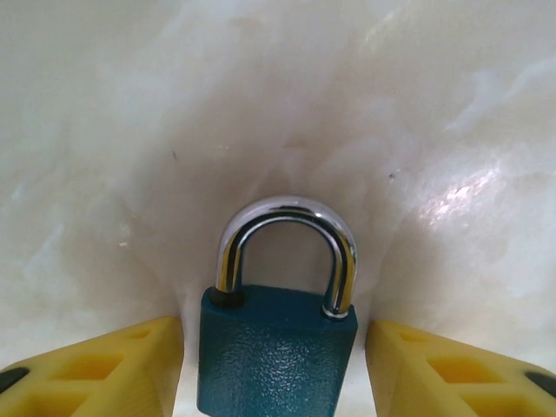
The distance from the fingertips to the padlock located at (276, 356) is 0.013 m.
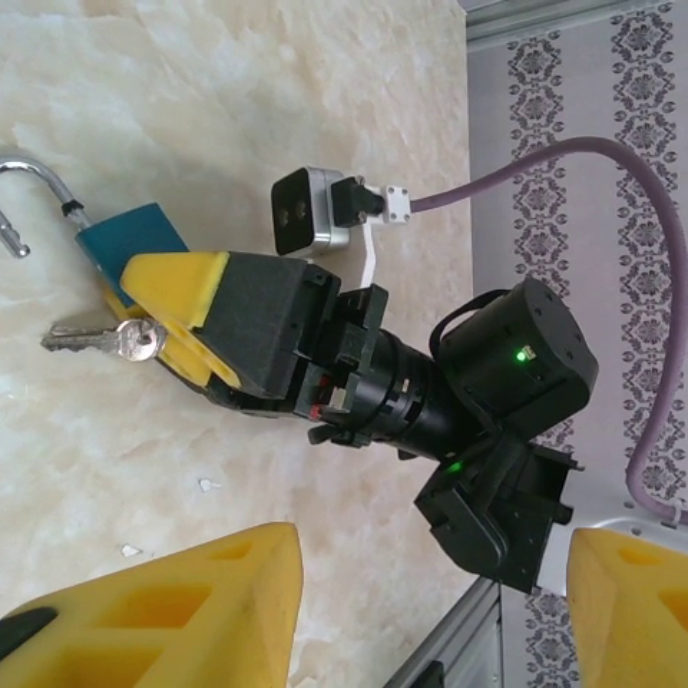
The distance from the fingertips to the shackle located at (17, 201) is 0.227 m.
